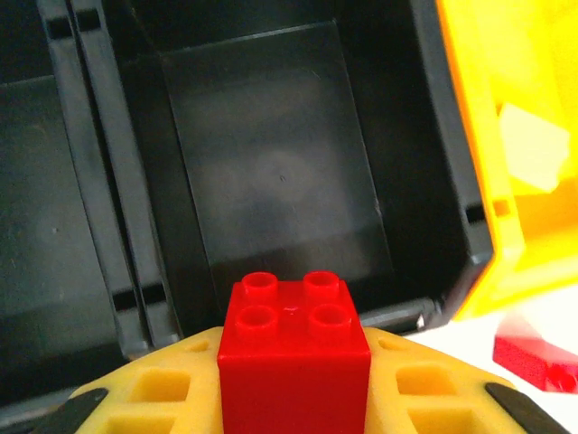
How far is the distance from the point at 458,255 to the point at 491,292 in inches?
1.44

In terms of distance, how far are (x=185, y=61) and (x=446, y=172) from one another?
0.145 m

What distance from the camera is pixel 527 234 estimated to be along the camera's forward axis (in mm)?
204

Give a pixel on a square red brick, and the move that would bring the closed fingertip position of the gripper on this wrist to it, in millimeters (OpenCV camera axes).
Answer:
(293, 349), offset (-1, -9, -24)

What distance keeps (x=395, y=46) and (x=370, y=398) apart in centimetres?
13.0

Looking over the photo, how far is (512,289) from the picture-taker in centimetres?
16.4

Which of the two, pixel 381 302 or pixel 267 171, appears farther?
pixel 267 171

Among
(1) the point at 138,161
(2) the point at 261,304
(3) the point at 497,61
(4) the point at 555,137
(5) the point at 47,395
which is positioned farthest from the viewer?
(3) the point at 497,61

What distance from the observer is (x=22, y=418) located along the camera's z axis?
0.143 meters

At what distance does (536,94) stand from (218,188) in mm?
191

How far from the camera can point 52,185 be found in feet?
0.598

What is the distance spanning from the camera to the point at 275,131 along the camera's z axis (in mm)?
193

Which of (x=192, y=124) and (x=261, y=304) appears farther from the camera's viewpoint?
(x=192, y=124)

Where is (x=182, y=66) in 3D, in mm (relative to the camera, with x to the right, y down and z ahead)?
(-57, -80, 189)

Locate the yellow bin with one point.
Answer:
[516, 108]

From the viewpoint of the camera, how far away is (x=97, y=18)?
113 millimetres

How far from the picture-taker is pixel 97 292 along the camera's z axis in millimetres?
184

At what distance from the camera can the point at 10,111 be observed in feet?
0.593

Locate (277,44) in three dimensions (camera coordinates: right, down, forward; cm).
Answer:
(-0.6, -9.4, 19.3)
